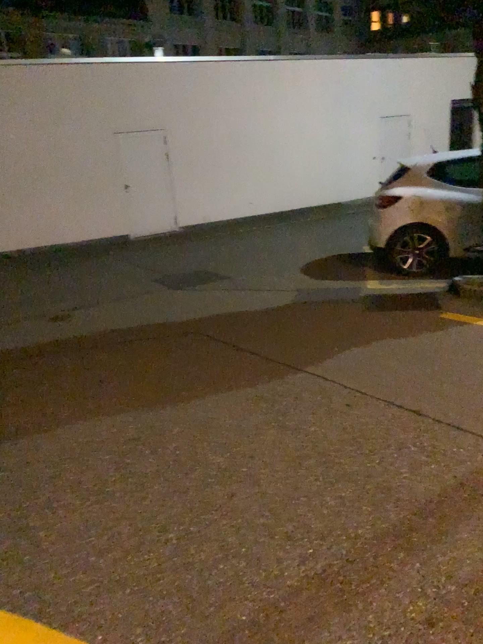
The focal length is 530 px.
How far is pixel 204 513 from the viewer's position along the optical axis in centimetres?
240

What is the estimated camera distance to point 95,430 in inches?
128

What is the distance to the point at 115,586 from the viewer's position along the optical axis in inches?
80.5

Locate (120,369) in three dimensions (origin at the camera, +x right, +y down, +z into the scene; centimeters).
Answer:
(-93, 43, 414)

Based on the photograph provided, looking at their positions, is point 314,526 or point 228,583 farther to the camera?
point 314,526

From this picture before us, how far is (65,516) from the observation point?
8.13 feet

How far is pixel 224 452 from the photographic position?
9.41 feet

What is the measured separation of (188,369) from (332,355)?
1090 mm

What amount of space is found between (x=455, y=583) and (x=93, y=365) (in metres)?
3.13

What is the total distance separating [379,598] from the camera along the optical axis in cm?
187

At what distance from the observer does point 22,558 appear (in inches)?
88.4

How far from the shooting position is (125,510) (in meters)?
2.46

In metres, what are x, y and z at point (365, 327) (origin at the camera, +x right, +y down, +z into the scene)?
(1.06, 0.10, 4.53)

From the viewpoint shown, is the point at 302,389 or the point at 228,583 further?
the point at 302,389

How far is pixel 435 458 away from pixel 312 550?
878 mm

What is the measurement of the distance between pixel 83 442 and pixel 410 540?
1.89 meters

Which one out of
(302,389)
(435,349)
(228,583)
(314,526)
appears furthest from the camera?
(435,349)

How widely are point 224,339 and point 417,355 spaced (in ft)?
5.24

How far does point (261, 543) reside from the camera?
7.15 feet

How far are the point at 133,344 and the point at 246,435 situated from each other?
6.43 ft

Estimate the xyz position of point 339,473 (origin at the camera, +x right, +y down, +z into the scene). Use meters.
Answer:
(0.48, 0.77, 2.58)

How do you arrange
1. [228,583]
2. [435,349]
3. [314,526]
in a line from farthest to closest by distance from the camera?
1. [435,349]
2. [314,526]
3. [228,583]
